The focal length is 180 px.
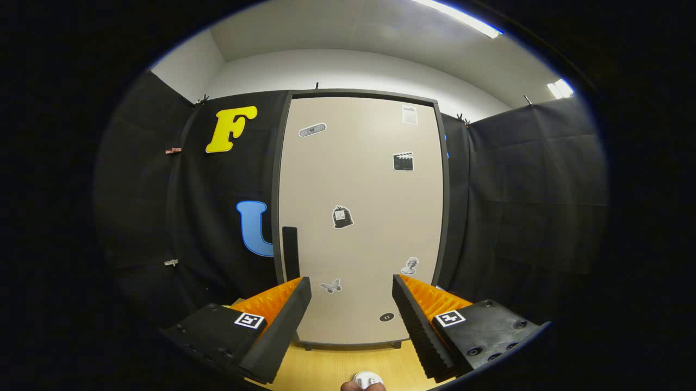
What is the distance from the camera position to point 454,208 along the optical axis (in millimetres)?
888

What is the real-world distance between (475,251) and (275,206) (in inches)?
41.57

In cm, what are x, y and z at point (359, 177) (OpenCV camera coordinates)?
(1.1, -3.8, 29.9)

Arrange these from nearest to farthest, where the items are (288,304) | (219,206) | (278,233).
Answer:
1. (288,304)
2. (278,233)
3. (219,206)

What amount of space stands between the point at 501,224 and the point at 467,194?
12.18 inches

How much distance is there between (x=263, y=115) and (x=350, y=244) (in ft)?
2.93

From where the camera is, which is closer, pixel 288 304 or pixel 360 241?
pixel 288 304

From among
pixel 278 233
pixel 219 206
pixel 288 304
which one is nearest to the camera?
pixel 288 304

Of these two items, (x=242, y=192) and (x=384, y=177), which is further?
(x=242, y=192)

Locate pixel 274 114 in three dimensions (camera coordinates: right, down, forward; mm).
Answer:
(-419, -509, 770)

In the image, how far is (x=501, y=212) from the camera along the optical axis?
68.3 cm

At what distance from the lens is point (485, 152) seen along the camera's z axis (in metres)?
0.79

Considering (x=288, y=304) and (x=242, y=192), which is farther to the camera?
(x=242, y=192)

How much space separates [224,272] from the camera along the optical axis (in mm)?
681

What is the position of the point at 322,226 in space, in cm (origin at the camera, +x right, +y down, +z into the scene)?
(-5.1, 5.7, 29.1)

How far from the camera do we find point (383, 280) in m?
0.30

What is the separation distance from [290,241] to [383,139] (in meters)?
0.27

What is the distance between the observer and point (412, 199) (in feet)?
1.01

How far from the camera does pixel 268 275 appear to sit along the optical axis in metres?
0.74

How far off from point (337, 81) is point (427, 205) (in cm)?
107.3

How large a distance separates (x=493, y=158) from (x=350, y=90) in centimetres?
93.1

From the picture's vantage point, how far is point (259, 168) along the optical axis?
75.0cm

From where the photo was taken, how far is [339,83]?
88.3cm
